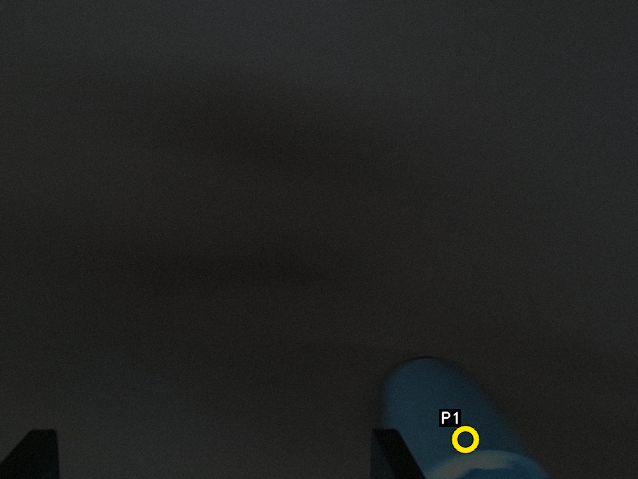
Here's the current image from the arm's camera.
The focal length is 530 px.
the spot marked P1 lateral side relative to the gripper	Right
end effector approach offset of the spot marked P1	11.5 centimetres
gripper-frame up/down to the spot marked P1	5.6 centimetres down
